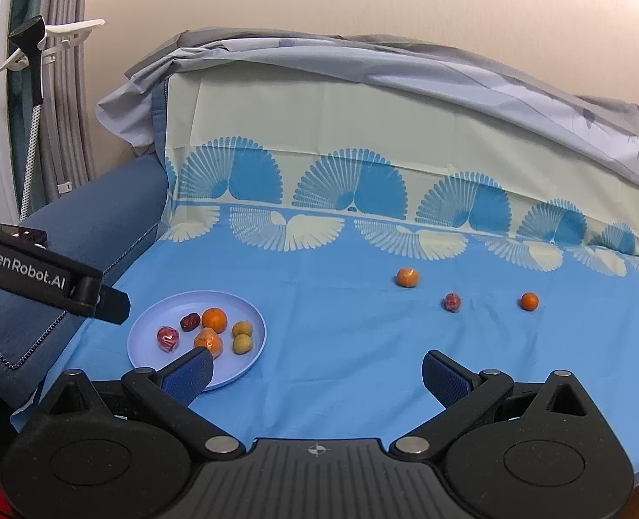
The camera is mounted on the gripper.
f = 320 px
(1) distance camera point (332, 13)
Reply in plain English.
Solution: Somewhere near 0.717 m.
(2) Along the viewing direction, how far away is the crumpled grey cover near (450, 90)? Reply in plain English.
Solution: It's about 0.658 m away.
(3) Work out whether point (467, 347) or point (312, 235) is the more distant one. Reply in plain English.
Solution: Point (312, 235) is deeper.
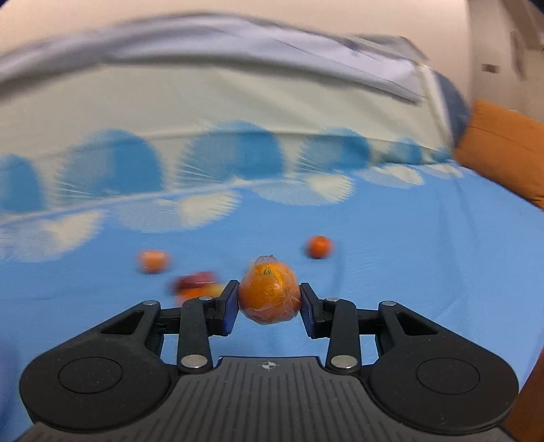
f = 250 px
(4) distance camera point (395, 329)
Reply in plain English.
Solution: Somewhere near 0.070 m.
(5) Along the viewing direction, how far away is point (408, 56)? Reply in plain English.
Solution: It's about 0.714 m away.
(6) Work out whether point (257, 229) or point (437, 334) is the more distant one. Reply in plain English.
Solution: Point (257, 229) is deeper.
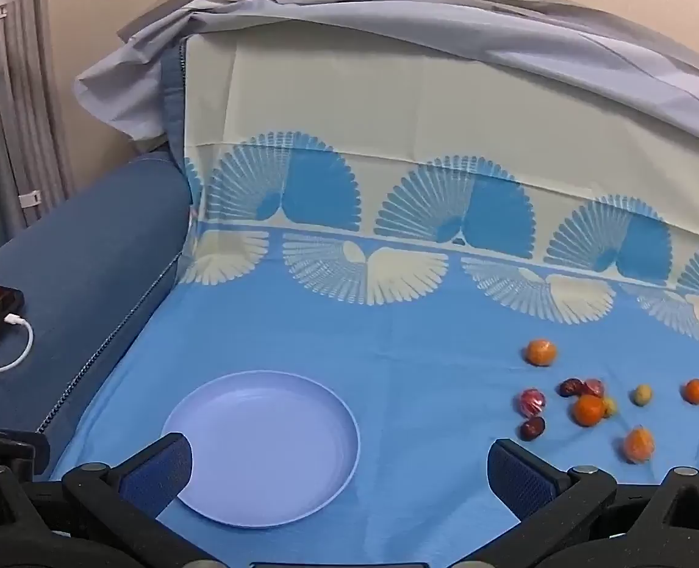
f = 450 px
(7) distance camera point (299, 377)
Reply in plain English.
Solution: Somewhere near 0.500 m.
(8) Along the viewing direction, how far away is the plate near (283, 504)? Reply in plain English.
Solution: It's about 0.381 m away.
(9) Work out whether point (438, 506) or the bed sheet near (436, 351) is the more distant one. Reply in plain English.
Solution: The bed sheet near (436, 351) is deeper.
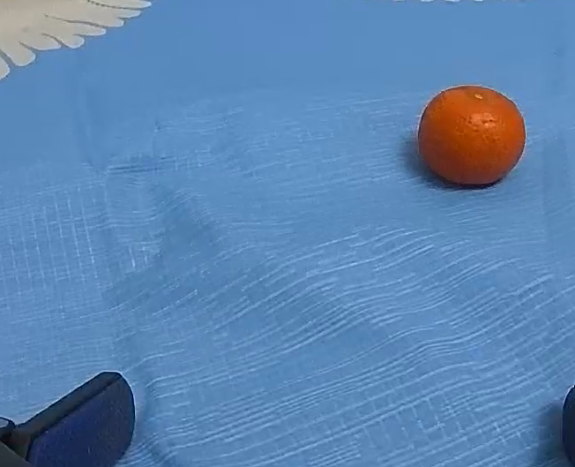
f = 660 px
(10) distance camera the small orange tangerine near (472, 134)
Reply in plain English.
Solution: Somewhere near 0.204 m.
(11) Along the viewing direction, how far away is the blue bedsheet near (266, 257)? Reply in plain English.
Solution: It's about 0.187 m away.
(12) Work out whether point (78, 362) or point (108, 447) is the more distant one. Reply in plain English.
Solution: Point (78, 362) is deeper.
